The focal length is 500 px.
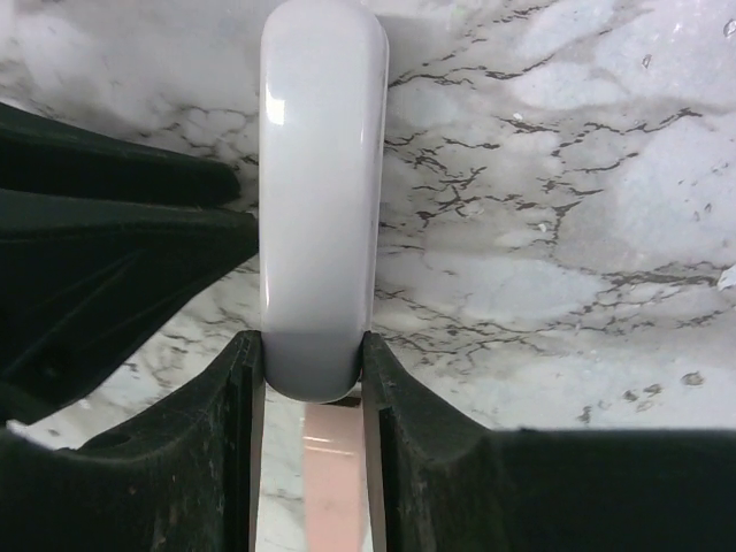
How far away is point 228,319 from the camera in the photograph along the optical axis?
203mm

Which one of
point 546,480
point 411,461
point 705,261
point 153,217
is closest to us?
point 546,480

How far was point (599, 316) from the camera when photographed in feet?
0.555

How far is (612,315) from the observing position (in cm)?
16.8

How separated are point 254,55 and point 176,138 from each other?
1.68 inches

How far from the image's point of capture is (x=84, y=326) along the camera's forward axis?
0.136 m

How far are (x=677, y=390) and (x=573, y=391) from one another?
0.106ft

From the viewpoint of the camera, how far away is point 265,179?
12.0 centimetres

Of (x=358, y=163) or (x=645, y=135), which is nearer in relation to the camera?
(x=358, y=163)

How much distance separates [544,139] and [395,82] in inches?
1.87

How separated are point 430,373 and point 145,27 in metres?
0.158

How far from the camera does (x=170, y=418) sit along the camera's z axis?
81mm

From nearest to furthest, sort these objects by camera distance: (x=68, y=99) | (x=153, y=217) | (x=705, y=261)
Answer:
(x=153, y=217), (x=705, y=261), (x=68, y=99)

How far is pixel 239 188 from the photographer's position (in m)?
0.177

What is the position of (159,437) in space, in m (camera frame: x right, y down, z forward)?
(-0.031, 0.024, 0.071)

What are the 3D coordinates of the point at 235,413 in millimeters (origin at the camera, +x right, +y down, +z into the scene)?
(-29, 30, 105)

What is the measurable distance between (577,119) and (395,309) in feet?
0.279

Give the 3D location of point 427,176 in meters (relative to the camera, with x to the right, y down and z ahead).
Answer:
(0.019, -0.032, 0.162)

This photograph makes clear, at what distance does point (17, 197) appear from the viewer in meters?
0.111

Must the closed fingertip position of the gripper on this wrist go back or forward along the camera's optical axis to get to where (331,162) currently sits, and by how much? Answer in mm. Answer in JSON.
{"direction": "back", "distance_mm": 31}

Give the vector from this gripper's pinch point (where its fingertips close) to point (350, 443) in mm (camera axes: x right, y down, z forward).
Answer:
(10, 39, 26)

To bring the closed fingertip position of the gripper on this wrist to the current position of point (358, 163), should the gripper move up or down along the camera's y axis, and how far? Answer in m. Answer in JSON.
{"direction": "up", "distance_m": 0.046}

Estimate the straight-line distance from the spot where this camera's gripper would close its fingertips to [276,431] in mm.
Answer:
94

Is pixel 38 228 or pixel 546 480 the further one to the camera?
pixel 38 228

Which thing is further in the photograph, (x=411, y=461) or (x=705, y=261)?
(x=705, y=261)

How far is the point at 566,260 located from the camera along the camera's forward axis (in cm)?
16.4

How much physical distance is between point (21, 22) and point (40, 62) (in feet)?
0.046
